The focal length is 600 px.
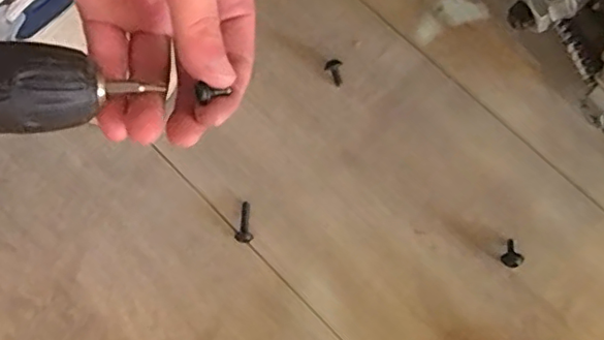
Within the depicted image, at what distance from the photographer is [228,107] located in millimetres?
267

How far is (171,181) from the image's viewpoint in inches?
16.98

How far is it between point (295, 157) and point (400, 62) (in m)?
0.11

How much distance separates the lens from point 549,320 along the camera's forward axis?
1.309 feet

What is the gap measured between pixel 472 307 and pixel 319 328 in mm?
104

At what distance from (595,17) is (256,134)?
0.786 ft

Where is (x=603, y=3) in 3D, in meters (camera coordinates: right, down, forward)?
(0.140, -0.077, 0.275)

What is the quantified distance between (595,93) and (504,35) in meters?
0.15

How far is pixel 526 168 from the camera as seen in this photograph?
43.6cm

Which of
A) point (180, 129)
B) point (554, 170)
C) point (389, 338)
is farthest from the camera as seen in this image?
point (554, 170)

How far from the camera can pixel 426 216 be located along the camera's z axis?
1.383ft

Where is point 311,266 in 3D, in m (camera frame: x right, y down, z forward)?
(0.006, 0.066, 0.411)

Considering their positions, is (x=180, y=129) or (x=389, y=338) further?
(x=389, y=338)

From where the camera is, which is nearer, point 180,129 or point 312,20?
point 180,129

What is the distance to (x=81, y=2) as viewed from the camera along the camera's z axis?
0.27 m

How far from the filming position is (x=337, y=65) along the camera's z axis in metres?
0.45

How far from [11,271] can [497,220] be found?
338 millimetres

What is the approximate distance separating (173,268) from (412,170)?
183 mm

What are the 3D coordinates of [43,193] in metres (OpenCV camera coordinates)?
(-0.182, 0.017, 0.425)

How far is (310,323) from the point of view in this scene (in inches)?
15.71

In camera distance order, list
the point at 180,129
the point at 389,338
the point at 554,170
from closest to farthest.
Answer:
1. the point at 180,129
2. the point at 389,338
3. the point at 554,170

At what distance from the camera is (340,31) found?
473 millimetres

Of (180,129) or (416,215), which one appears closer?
(180,129)
